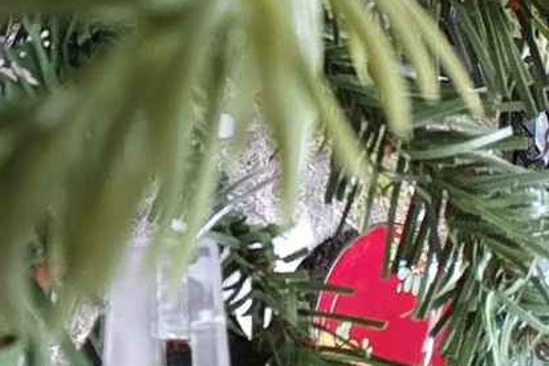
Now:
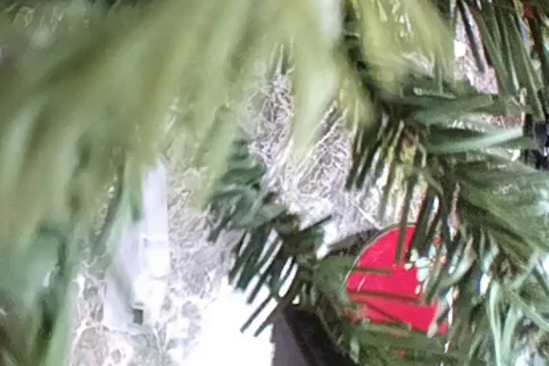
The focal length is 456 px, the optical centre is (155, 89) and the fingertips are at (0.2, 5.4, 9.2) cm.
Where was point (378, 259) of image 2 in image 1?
[356, 263]
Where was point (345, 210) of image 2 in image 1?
[321, 213]
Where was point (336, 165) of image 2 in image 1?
[310, 167]
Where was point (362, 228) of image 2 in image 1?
[340, 230]
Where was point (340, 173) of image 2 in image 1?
[316, 176]
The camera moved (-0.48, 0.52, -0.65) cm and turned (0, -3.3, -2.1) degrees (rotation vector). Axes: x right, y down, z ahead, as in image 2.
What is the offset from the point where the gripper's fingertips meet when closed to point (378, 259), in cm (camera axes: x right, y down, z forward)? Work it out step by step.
In image 1: (356, 263)
Lens distortion: too large to triangulate
Depth ≈ 26.7 cm
Right of the camera ≈ 15.0 cm
Down from the camera ≈ 11.5 cm
From the fingertips = (right, down, depth) − fingertips = (15.0, 11.5, 26.7) − (0.2, 5.4, 9.2) = (14.8, 6.1, 17.5) cm
Would closing now pinch that exact spot? no
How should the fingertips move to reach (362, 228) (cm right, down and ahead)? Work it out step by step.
In image 1: (340, 230)
Lens distortion: too large to triangulate
Depth ≈ 29.2 cm
Right of the camera ≈ 14.8 cm
Down from the camera ≈ 10.0 cm
From the fingertips = (right, down, depth) − fingertips = (14.8, 10.0, 29.2) − (0.2, 5.4, 9.2) = (14.6, 4.6, 20.0) cm
Would closing now pinch that exact spot? no
